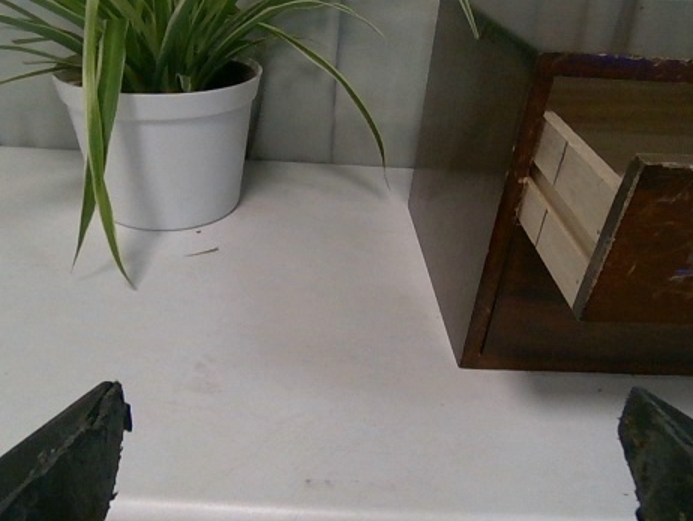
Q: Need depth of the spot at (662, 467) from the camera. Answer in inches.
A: 3 inches
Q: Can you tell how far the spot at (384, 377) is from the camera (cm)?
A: 40 centimetres
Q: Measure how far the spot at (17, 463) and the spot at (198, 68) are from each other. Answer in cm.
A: 51 centimetres
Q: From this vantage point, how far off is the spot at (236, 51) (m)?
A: 0.56 metres
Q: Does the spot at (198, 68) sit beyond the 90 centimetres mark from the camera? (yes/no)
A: no
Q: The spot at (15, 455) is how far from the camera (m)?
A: 0.07 metres
